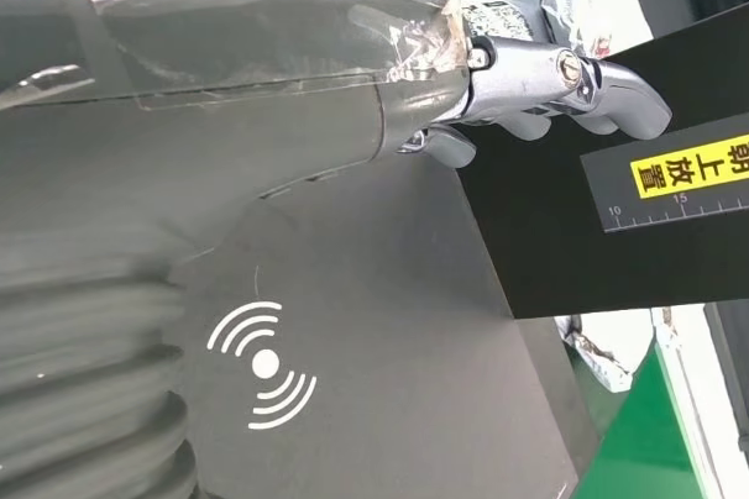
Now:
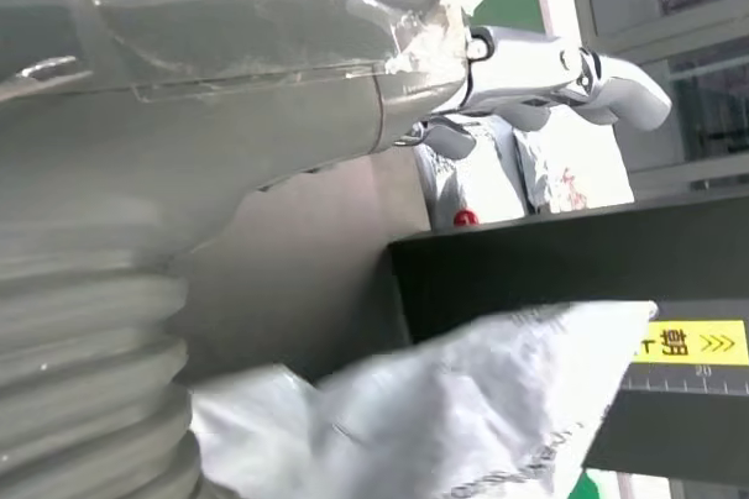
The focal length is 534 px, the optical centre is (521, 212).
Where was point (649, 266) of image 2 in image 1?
[710, 83]
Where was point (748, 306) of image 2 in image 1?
out of view
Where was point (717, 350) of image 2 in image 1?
out of view
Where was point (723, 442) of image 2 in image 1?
out of view
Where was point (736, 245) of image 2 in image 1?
out of view
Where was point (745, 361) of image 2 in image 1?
out of view
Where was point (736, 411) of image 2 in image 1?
out of view
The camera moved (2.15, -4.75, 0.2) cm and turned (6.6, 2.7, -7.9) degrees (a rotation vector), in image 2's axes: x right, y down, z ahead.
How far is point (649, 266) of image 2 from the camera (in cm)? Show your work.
In image 1: (710, 83)
Lens distortion: small
With the camera's turn undone = (710, 83) rotated by (-6.6, -2.7, 7.9) degrees = (690, 172)
Shift in y = 172 - 266 = -94 px
Pixels from centre = 172 - 212 = -40 px
Depth = (focal length * move down - pixels from centre * move ahead) / shift = (534 * (-4.75) - (-40) * 0.2) / (-94) = (-2536.5 - (-8)) / (-94) = -2528.5 / (-94) = 26.9 cm
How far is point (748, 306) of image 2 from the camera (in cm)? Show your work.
In image 1: out of view, so can't triangulate
Estimated depth: about 24.6 cm
